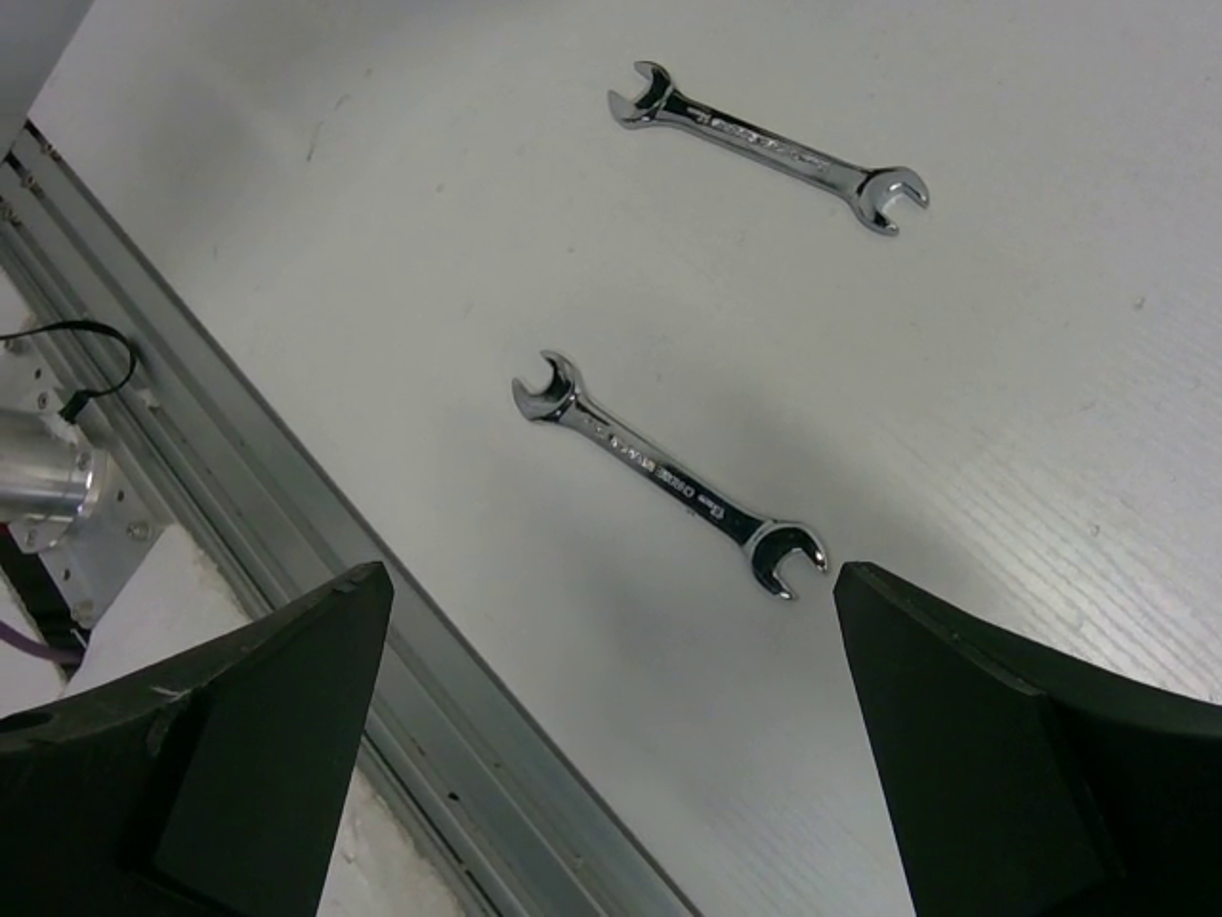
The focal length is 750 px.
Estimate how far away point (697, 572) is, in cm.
29.7
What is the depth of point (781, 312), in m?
0.298
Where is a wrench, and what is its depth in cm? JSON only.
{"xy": [766, 539], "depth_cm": 28.5}
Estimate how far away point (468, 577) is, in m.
0.337
